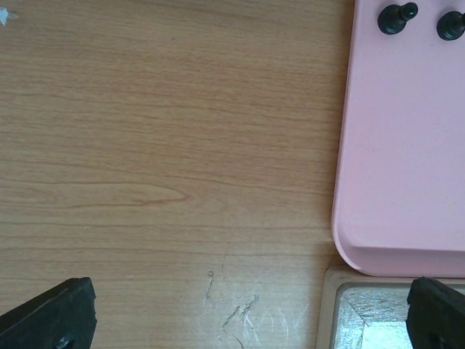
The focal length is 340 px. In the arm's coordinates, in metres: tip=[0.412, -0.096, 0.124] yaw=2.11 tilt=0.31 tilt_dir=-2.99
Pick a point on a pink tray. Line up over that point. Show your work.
Pink tray: pixel (432, 201)
Spot straight below the gripper: (229, 207)
Error right in the image ≈ 0.128 m
Error up in the image ≈ -0.001 m
Image right, in the arm's axes = (cos(yaw), sin(yaw)) = (cos(2.11), sin(2.11)) = (-0.513, 0.858)
Image up, in the arm's axes = (-sin(yaw), cos(yaw)) = (-0.858, -0.513)
Move = error right * image right + error up * image up = 0.128 * (-0.513, 0.858) + (-0.001) * (-0.858, -0.513) = (-0.065, 0.110) m
Goal = tip + move = (0.412, -0.096) + (-0.065, 0.110) = (0.347, 0.014) m
Distance to move = sqrt((-0.065)^2 + 0.110^2) = 0.128 m
Lined up before moving (within 0.02 m)? 0.128 >= 0.02, so no
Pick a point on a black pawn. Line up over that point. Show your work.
Black pawn: pixel (394, 16)
Spot straight below the gripper: (229, 207)
Error right in the image ≈ 0.091 m
Error up in the image ≈ 0.107 m
Image right, in the arm's axes = (cos(yaw), sin(yaw)) = (cos(2.11), sin(2.11)) = (-0.513, 0.858)
Image up, in the arm's axes = (-sin(yaw), cos(yaw)) = (-0.858, -0.513)
Move = error right * image right + error up * image up = 0.091 * (-0.513, 0.858) + 0.107 * (-0.858, -0.513) = (-0.138, 0.023) m
Goal = tip + move = (0.412, -0.096) + (-0.138, 0.023) = (0.274, -0.073) m
Distance to move = sqrt((-0.138)^2 + 0.023^2) = 0.140 m
Lined up before moving (within 0.02 m)? 0.140 >= 0.02, so no
